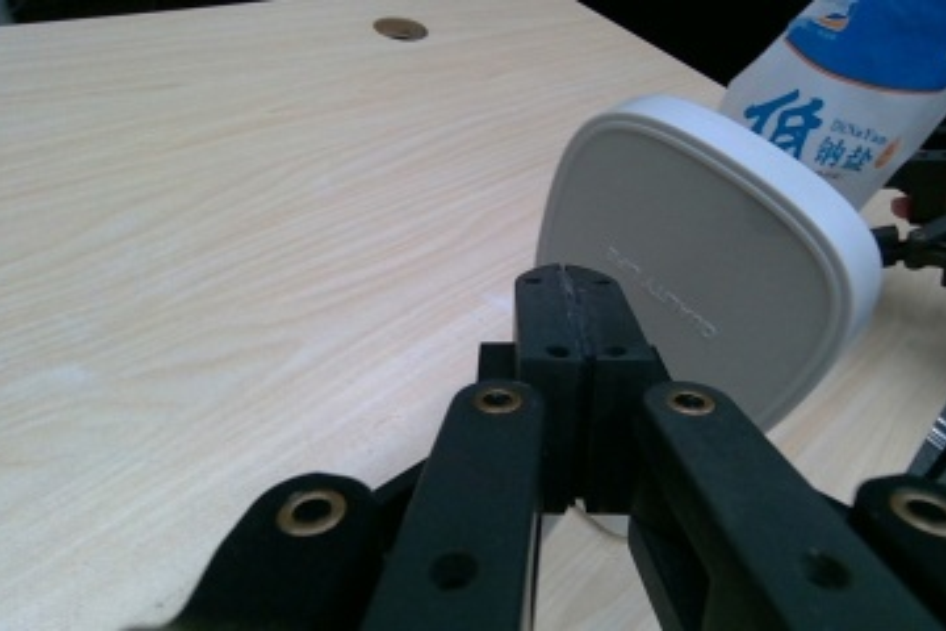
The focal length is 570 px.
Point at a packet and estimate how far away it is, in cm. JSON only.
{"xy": [873, 64], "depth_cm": 25.9}
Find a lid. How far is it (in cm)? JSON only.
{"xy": [734, 245], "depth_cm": 11.5}
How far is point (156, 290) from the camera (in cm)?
27.3
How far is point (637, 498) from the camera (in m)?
0.085
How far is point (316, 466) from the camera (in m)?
0.232
